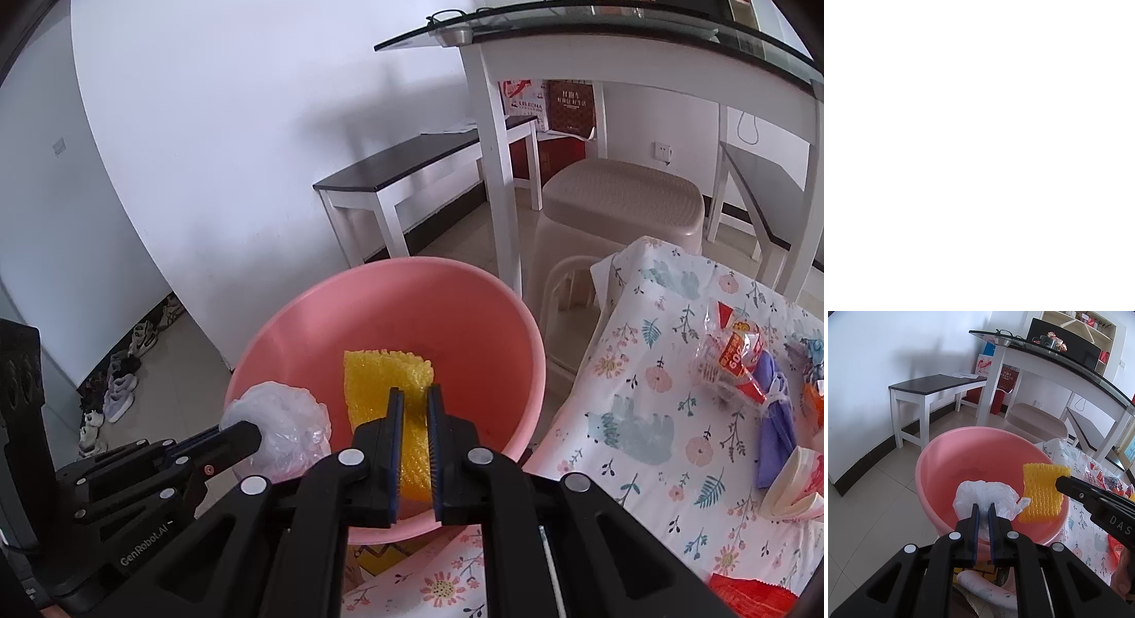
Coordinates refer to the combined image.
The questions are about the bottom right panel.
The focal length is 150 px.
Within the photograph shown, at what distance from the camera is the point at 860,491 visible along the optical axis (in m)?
0.611

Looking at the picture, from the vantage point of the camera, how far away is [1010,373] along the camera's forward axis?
1343 mm

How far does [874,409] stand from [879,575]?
0.881 meters

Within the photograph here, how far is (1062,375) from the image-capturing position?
1.375 feet

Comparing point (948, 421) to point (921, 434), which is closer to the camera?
point (921, 434)

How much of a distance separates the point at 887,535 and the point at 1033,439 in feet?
2.485

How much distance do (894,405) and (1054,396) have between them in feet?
5.329

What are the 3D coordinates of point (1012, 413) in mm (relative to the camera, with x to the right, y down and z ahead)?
(120, -200, 536)

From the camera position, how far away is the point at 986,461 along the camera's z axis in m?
0.315

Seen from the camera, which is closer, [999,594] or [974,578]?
[999,594]

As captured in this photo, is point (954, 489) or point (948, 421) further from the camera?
point (948, 421)

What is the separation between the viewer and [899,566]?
0.052 meters

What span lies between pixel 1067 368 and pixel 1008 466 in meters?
0.459

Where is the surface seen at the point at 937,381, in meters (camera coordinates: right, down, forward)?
(-0.283, -0.537, 0.797)

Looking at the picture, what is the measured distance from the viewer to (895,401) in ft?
2.298

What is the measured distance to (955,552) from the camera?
0.224 ft

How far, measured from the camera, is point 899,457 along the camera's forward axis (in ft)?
2.855
